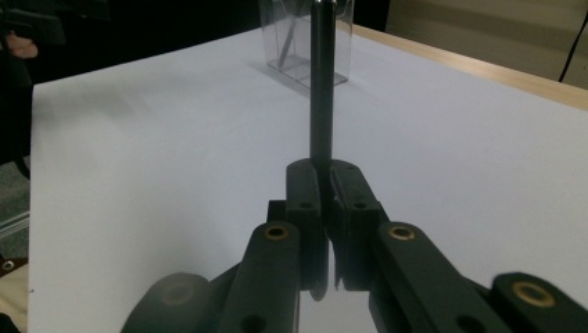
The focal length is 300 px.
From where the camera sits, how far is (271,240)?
0.197ft

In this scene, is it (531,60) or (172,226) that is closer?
(172,226)

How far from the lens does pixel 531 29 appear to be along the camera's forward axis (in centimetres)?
119.7

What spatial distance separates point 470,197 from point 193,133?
0.272m

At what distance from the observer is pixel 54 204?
262mm

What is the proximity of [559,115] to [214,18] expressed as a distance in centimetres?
81.5

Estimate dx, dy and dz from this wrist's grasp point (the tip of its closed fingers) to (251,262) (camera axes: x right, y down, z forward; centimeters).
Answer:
(-1.6, 1.1, -5.9)

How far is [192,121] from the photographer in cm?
34.9

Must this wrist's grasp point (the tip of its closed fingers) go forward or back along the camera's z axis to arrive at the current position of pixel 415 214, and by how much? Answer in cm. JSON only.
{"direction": "forward", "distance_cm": 11.4}

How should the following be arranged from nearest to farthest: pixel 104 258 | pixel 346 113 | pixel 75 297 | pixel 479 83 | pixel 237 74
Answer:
1. pixel 75 297
2. pixel 104 258
3. pixel 346 113
4. pixel 479 83
5. pixel 237 74

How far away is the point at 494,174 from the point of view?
0.253m

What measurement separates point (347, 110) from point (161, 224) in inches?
8.87

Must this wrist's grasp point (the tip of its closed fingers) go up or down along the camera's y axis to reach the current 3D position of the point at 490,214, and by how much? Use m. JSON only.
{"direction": "down", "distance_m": 0.029}

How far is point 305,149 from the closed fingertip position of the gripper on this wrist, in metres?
0.184

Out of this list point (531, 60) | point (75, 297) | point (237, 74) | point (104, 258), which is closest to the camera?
point (75, 297)

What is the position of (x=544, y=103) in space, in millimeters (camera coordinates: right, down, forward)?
(275, -69, 328)

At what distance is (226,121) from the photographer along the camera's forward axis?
1.129 feet

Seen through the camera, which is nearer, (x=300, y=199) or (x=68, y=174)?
(x=300, y=199)

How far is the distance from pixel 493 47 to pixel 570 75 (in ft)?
1.009

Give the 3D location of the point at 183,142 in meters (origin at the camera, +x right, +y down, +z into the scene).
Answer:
(-0.116, -0.025, 0.319)

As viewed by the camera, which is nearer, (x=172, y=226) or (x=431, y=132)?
(x=172, y=226)

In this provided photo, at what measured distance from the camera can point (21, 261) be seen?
41.9cm

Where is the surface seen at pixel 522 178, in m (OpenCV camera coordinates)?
(0.189, 0.010, 0.247)

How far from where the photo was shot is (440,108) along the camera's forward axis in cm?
33.4

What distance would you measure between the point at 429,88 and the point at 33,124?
19.47 inches

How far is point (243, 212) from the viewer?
239mm
